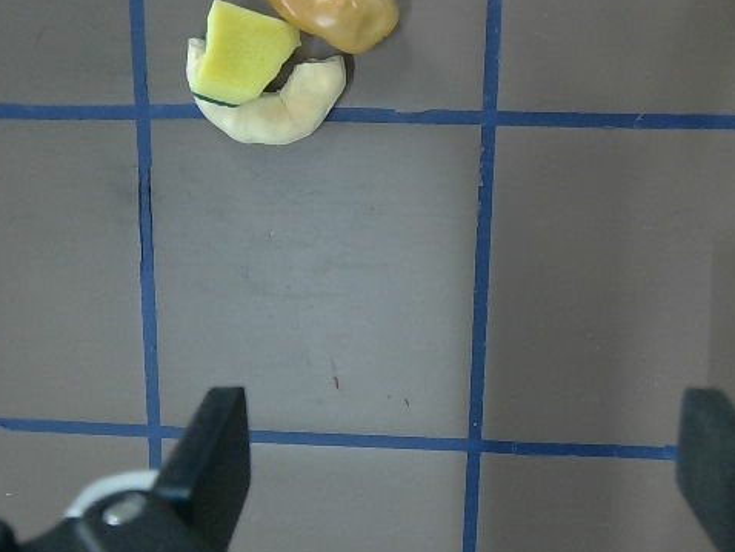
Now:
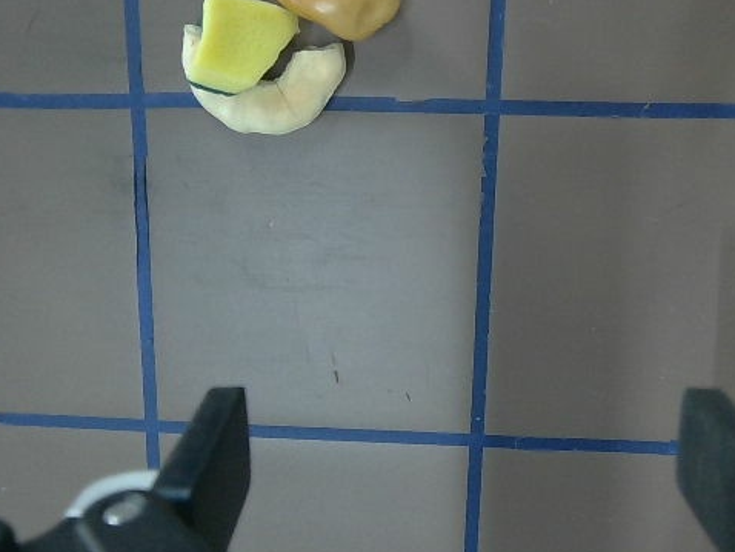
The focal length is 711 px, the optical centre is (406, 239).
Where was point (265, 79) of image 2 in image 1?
[267, 91]
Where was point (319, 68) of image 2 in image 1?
[319, 80]
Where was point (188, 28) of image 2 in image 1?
[192, 41]
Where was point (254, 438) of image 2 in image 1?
[254, 443]
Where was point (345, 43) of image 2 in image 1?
[345, 56]
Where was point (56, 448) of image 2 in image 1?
[59, 453]
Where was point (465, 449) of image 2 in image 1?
[463, 455]
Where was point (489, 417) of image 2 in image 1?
[487, 422]
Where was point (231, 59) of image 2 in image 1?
[234, 71]
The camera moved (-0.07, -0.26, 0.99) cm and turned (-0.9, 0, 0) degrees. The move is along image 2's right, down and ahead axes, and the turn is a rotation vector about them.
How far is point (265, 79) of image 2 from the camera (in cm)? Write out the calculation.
Same point in image 1: (267, 91)
Lens distortion: small
Corrected for the turn = (267, 91) rotated by (0.9, 0, 0) degrees = (267, 79)
Disparity in x = 267 - 265 = 2 px, too small to triangulate
Depth by eye ≈ 45.3 cm
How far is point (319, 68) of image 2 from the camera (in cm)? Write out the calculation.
Same point in image 1: (319, 80)
Lens distortion: small
Corrected for the turn = (319, 80) rotated by (0.9, 0, 0) degrees = (319, 68)
Disparity in x = 319 - 319 = 0 px, too small to triangulate
Depth by eye ≈ 43.9 cm
